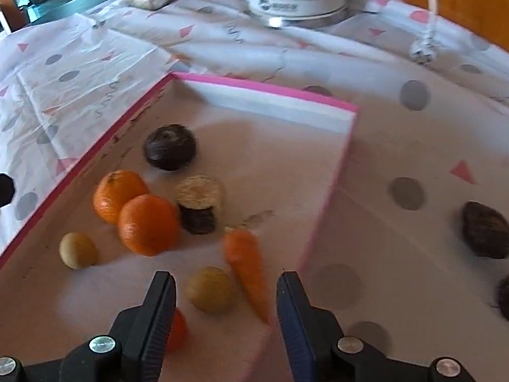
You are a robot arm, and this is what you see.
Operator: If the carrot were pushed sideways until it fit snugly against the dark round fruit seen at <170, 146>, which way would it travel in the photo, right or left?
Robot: Left
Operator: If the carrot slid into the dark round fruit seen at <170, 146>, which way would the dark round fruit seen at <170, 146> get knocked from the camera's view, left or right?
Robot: Left
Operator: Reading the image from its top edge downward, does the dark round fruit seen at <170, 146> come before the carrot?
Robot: Yes
